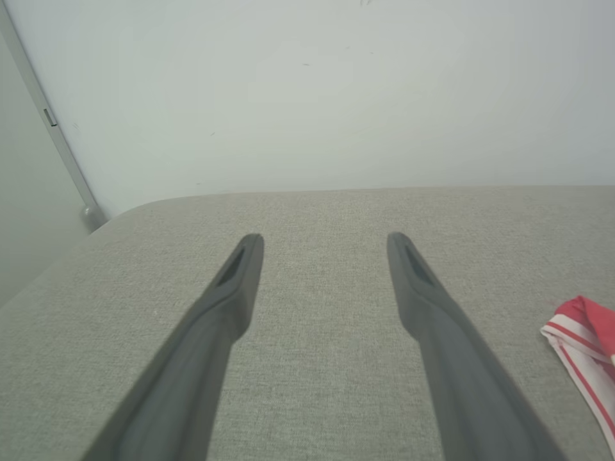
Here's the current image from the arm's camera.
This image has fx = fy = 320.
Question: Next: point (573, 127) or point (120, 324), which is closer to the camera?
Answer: point (120, 324)

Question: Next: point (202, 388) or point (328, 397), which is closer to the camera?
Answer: point (202, 388)

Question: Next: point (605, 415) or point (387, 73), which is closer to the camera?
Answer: point (605, 415)

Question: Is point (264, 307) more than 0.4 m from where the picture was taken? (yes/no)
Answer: No.

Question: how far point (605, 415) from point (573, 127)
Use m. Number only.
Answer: 0.575

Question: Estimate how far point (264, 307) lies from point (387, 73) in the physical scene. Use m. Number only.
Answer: 0.471

